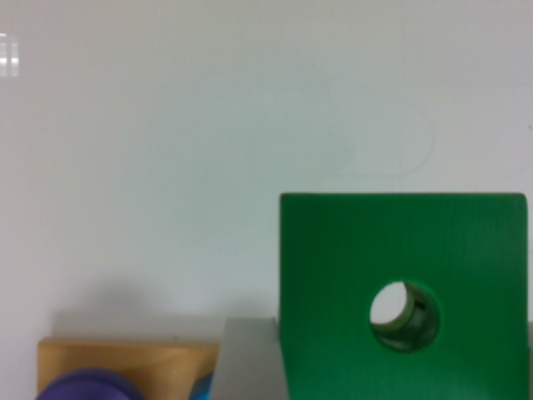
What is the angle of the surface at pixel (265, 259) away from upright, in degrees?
90 degrees.
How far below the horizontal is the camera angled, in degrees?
86 degrees.
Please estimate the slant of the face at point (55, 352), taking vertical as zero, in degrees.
81 degrees.
